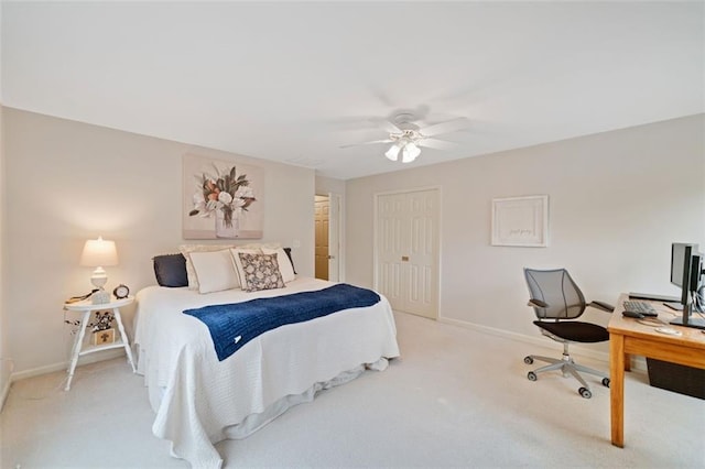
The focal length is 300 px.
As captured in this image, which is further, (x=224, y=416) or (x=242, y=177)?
(x=242, y=177)

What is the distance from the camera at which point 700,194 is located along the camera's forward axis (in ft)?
8.48

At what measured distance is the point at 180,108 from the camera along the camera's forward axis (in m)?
2.50

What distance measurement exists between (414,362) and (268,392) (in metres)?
1.51

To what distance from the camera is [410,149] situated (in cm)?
267

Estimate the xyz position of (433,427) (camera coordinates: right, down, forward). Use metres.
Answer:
(0.52, 1.25, 1.95)

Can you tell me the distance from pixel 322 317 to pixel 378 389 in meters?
0.74

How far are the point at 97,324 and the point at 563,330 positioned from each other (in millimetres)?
4116

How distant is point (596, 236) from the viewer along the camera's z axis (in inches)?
121

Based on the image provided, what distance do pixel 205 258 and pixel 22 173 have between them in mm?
1591

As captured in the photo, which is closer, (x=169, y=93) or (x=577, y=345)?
(x=169, y=93)

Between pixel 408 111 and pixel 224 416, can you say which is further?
pixel 408 111

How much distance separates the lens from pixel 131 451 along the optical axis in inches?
67.3

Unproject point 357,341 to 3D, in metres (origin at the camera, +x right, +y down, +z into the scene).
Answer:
(0.04, 0.93, 2.60)

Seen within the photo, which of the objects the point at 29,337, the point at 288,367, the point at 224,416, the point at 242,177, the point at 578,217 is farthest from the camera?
the point at 242,177

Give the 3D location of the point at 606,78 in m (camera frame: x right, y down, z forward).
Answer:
(1.68, -1.03, 1.99)

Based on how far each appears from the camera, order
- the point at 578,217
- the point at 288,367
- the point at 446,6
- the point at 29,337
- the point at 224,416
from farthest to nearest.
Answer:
the point at 578,217 → the point at 29,337 → the point at 288,367 → the point at 224,416 → the point at 446,6

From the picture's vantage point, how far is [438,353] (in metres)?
3.15

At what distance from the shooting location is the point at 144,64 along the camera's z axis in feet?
6.06

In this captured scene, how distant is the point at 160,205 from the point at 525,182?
13.6ft

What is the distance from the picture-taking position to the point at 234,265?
3082mm

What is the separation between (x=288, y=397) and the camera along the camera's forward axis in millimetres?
2158

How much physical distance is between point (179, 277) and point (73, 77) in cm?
180
